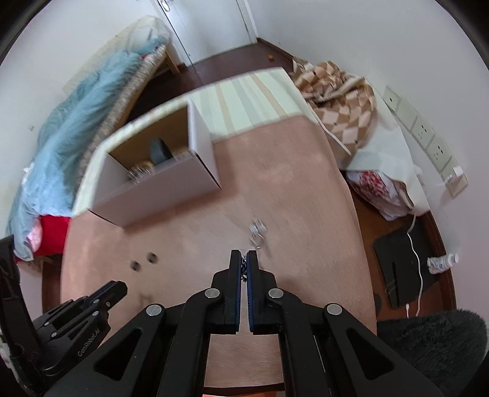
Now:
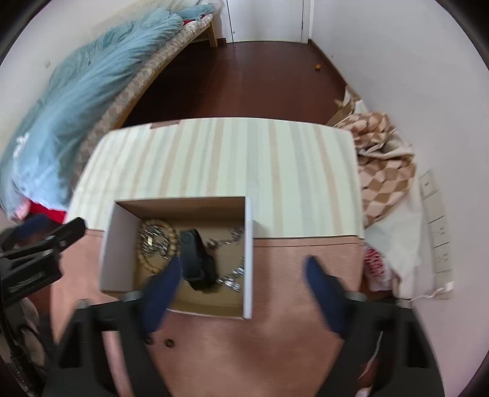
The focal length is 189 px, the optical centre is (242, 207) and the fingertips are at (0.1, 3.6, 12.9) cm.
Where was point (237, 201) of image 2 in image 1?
[183, 112]
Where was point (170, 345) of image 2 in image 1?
[154, 260]
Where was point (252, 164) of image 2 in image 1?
[205, 108]
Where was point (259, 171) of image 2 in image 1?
[211, 109]
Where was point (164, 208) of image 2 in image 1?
[140, 146]
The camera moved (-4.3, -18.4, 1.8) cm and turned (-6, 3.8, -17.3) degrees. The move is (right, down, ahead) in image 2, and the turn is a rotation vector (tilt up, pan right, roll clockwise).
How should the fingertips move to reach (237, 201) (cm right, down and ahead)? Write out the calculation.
Same point in image 1: (183, 112)
Lens distortion: too large to triangulate
Depth: about 20.0 cm
Right of the camera = (x - centre x) * depth / focal length = (237 - 242) * 20.0 / 189 = -0.5 cm
Down from the camera = (y - centre y) * depth / focal length = (201 - 207) * 20.0 / 189 = -0.6 cm
From the fingertips = (right, down, depth) - fingertips = (-0.5, -0.6, 20.0) - (0.1, 3.6, 12.9) = (-0.6, -4.2, 7.1) cm
Between the fingers? no
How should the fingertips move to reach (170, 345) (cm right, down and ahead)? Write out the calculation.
Same point in image 1: (154, 260)
Lens distortion: too large to triangulate
Depth: about 19.4 cm
Right of the camera: about -10.0 cm
Down from the camera: about 18.9 cm
From the fingertips = (right, down, depth) - fingertips = (-10.0, 18.9, 19.4) - (0.1, 3.6, 12.9) = (-10.1, 15.3, 6.5) cm
Between the fingers? no
